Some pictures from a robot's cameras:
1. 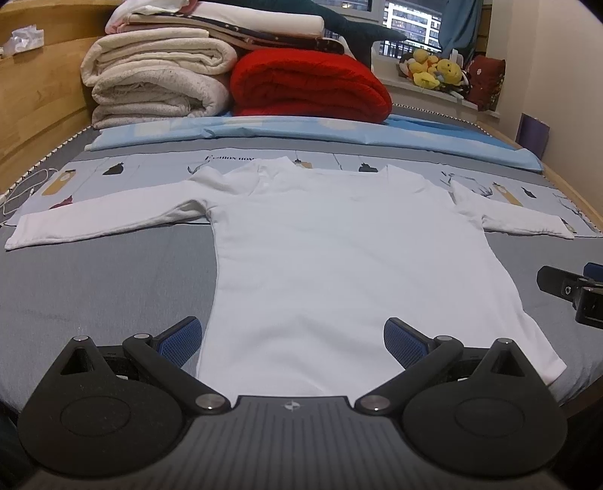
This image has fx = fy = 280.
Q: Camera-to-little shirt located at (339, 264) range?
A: Around 0.379 m.
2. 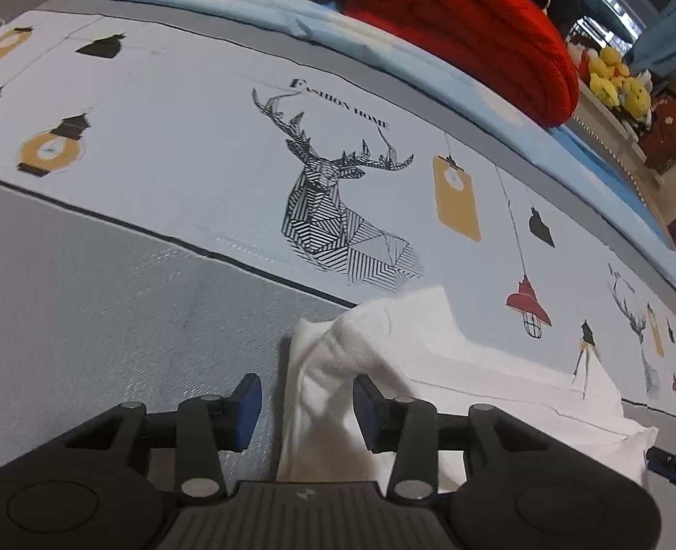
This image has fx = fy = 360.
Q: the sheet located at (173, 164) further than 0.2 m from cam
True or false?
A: True
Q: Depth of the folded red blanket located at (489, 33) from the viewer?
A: That's 0.556 m.
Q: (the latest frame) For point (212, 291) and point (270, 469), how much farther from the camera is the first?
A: Looks like 0.047 m.
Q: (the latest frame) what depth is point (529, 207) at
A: Close to 0.478 m.
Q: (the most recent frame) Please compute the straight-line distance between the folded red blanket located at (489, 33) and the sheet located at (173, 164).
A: Around 0.659 m, point to point.
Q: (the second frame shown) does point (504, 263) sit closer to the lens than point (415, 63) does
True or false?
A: True
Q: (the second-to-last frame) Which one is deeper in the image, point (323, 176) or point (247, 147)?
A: The farther one is point (247, 147).
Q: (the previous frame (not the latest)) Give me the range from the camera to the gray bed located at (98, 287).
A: 0.312 m from the camera.
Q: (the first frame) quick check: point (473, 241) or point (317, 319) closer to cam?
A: Point (317, 319) is in front.
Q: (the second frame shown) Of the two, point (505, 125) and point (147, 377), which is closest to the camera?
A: It's point (147, 377).
